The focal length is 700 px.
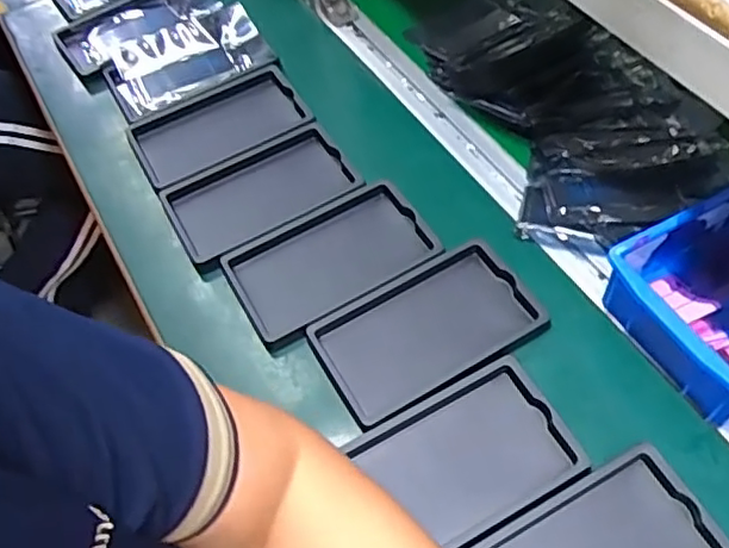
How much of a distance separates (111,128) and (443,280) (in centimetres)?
34.6

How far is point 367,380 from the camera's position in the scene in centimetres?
54.5

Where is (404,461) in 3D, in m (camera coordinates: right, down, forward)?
(0.026, 0.124, 0.463)

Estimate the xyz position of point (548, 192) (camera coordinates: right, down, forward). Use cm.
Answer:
(15.3, -6.8, 58.4)

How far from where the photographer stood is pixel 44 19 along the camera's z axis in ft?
2.45

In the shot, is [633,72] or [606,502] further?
[633,72]

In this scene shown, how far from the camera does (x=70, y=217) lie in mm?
1130

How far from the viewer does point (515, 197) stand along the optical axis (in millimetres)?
594

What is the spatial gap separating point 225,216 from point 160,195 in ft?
0.20

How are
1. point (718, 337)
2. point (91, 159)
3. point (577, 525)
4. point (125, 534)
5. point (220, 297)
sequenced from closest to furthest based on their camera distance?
point (125, 534)
point (577, 525)
point (718, 337)
point (220, 297)
point (91, 159)

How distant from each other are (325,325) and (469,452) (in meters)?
0.14

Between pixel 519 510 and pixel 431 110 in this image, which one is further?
pixel 431 110

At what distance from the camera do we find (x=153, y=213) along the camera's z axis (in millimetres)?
593

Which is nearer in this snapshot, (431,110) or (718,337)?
(718,337)

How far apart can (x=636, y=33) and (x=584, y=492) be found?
0.28 metres

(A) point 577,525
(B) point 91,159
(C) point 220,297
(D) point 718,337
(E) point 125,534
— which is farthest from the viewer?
(B) point 91,159

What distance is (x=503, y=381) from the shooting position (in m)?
0.49

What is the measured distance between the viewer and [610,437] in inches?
18.93

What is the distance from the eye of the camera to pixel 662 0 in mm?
382

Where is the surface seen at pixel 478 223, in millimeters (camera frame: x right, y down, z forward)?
(96, -43, 591)

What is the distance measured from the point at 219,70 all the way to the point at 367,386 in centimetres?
36.1

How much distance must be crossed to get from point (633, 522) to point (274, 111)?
17.69 inches

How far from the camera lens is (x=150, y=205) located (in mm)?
597
